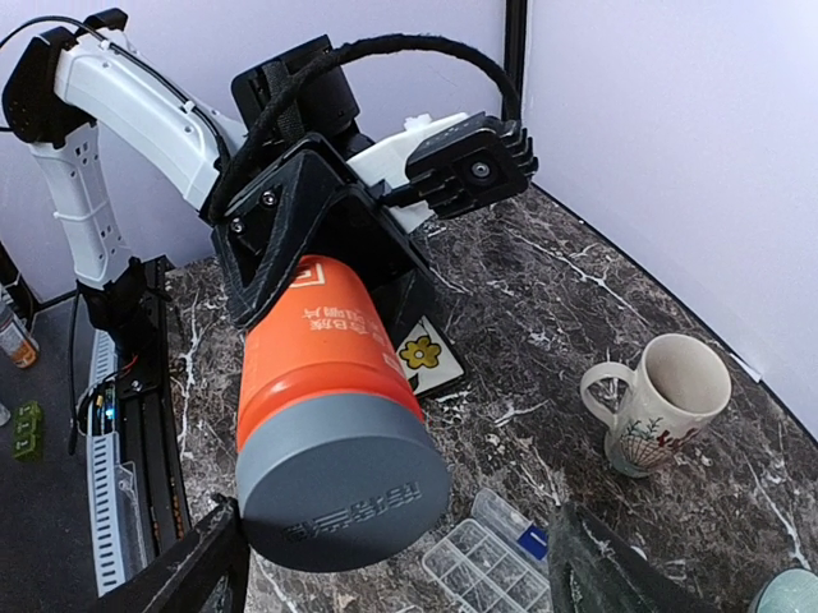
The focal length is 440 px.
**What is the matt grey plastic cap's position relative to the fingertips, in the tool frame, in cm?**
1.2 centimeters left / 1.6 centimeters up / 0.2 centimeters forward

